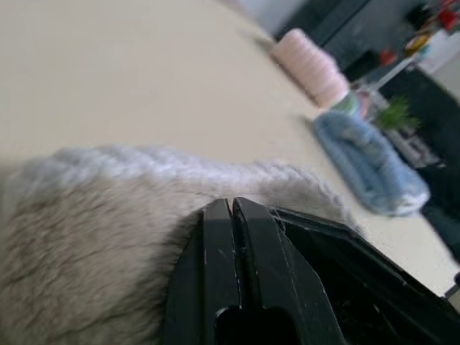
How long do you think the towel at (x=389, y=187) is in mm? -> 156 mm.
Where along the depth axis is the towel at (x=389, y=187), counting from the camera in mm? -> 347 mm.
